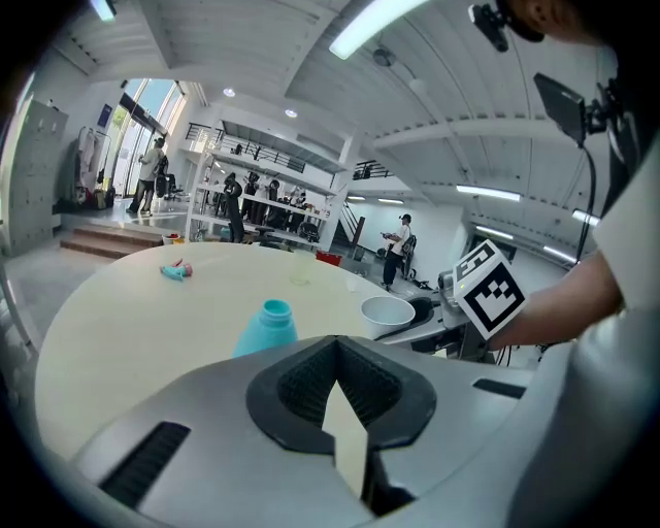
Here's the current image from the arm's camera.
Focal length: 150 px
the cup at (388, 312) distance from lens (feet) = 0.8
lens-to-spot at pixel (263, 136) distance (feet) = 5.2
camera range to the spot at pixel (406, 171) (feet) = 10.6
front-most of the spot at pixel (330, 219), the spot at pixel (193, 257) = spot at pixel (193, 257)
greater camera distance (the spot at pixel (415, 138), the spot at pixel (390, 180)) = spot at pixel (390, 180)
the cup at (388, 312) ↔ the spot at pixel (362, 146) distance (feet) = 11.2
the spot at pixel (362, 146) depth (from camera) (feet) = 8.6
